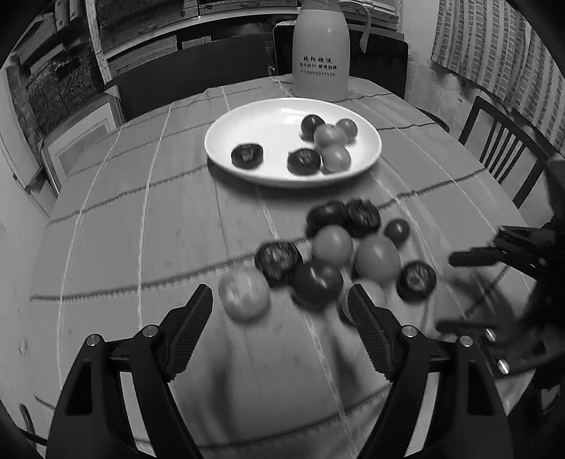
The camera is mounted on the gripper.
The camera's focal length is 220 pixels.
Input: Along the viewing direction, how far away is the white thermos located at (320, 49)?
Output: 33.2 cm.
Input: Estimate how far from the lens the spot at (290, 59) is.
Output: 92.8 cm.
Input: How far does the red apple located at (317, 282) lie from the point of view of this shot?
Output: 15.4 cm.
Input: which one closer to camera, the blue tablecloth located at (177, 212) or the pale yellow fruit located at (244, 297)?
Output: The pale yellow fruit.
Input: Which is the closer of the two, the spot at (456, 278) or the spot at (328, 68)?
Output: The spot at (456, 278).
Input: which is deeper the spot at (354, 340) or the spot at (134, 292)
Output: The spot at (134, 292).
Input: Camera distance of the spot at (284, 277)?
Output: 17.9 cm.
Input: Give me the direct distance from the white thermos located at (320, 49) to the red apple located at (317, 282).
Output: 46.0 cm.
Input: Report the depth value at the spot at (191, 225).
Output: 23.4 cm.
